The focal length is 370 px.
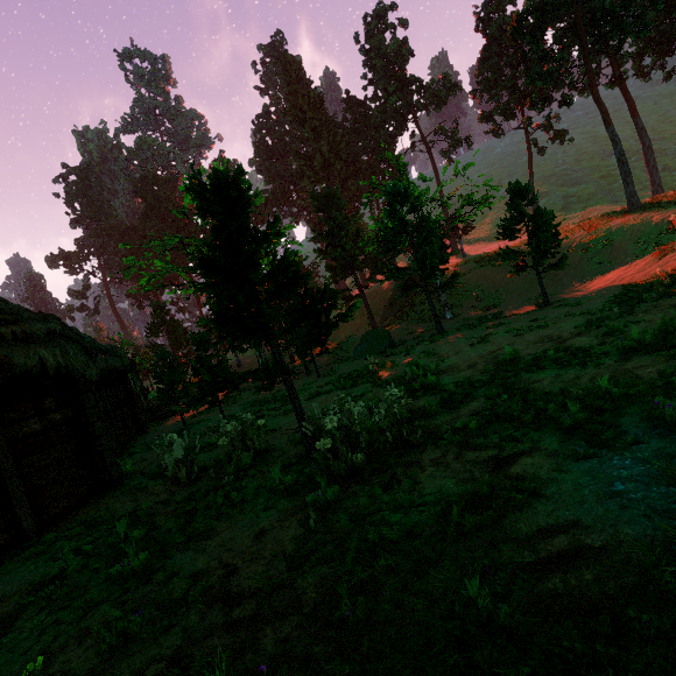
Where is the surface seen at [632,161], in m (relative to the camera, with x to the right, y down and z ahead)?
(41.47, -24.82, 51.19)

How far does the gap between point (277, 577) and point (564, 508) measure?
2986 mm

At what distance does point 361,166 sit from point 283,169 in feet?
39.3

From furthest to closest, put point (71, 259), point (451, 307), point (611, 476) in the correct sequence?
point (71, 259), point (451, 307), point (611, 476)

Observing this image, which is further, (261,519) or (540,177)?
(540,177)

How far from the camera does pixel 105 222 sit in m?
62.0

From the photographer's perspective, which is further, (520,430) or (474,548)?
(520,430)

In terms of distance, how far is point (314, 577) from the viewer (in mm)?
3865

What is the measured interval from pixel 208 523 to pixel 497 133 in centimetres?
4492

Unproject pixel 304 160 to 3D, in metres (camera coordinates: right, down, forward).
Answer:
(-4.49, -24.45, 51.43)

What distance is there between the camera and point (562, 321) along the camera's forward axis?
12.9 metres

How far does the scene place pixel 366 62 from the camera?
4448 cm

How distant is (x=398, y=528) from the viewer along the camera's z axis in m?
4.20

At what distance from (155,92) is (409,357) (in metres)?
80.6

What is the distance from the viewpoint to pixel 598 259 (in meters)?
22.2

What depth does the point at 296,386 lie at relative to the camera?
19.1m

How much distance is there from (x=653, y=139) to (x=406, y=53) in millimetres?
43761

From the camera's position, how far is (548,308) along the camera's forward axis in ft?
55.7

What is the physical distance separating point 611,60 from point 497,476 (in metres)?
45.1

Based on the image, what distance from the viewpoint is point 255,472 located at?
7.81 m

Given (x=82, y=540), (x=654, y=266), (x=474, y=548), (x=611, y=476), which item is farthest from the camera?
(x=654, y=266)

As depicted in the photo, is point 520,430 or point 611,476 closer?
point 611,476

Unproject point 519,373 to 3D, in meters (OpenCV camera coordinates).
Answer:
(4.15, 0.82, 8.41)
